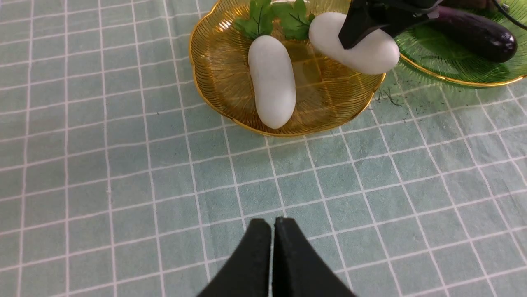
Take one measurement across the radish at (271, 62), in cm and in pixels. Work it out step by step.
Physical size ≈ 5.1 cm
Opposite edges: (249, 68), (290, 58)
Size in the image = √((290 − 249)² + (68 − 58)²) = 42 px
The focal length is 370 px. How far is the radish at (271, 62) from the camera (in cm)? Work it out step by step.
Depth = focal length × physical size ÷ size in the image = 370 × 5.1 ÷ 42 = 44.9 cm
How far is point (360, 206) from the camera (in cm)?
42.6
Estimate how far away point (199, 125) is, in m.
0.47
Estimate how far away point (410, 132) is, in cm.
46.6
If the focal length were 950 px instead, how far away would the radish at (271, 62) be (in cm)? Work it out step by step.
Depth = focal length × physical size ÷ size in the image = 950 × 5.1 ÷ 42 = 115.4 cm
